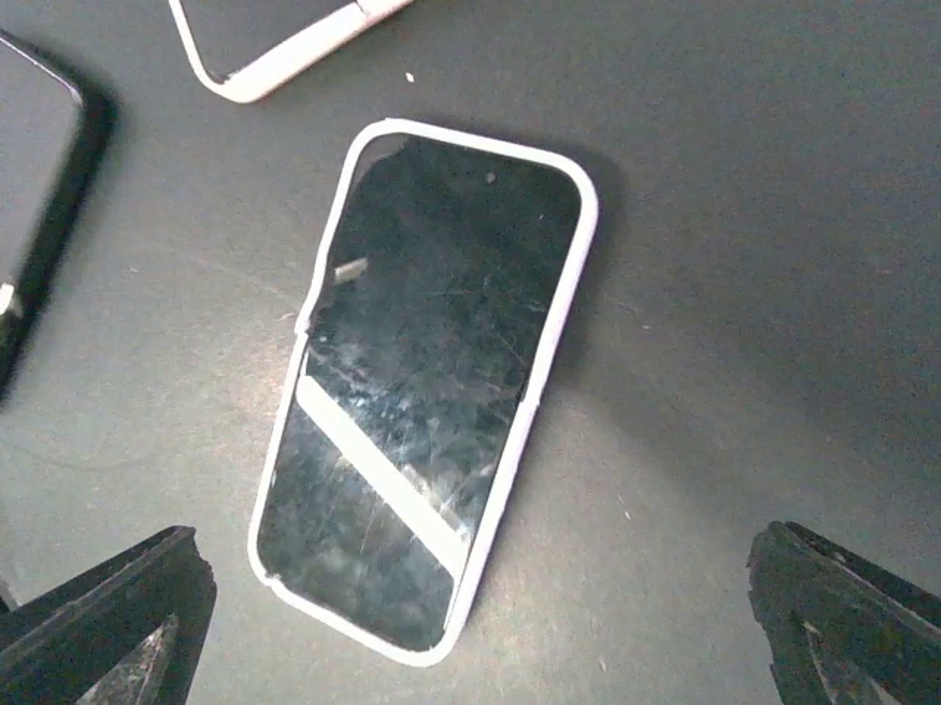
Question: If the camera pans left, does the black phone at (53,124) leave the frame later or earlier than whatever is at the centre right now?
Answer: later

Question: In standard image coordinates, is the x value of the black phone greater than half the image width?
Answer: no

